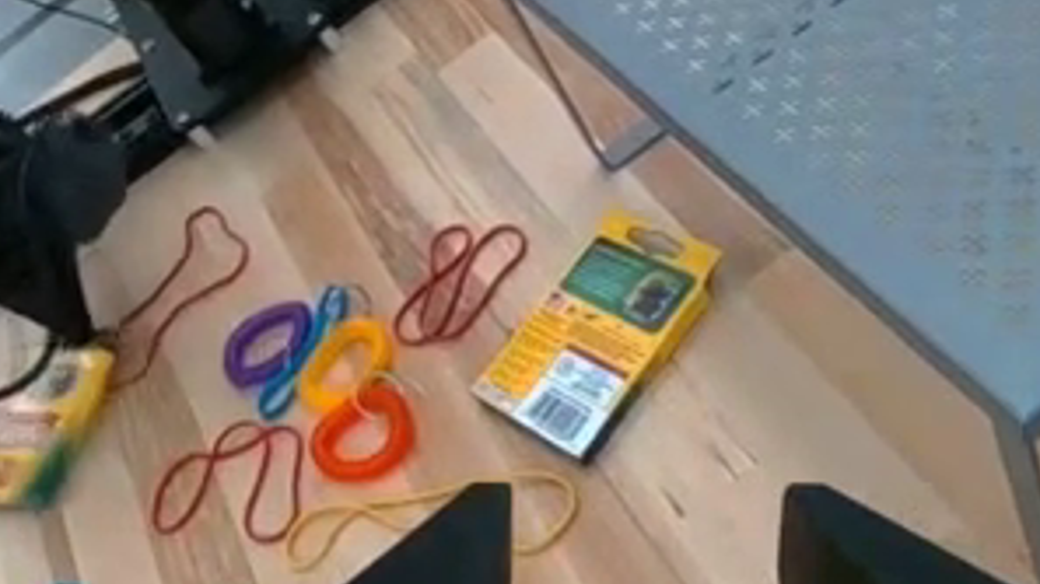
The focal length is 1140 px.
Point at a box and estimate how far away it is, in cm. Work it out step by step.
Position in the image: (590, 347)
Endpoints: (526, 427), (678, 235)
Size in pixels = sqrt((678 - 526)^2 + (427 - 235)^2) = 245 px
Real size ≈ 11.4 cm
Depth = focal length * real size / size in pixels = 1140 * 11.4 / 245 = 53.0 cm
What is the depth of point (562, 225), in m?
0.580
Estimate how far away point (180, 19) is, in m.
0.721
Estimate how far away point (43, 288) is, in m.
0.628
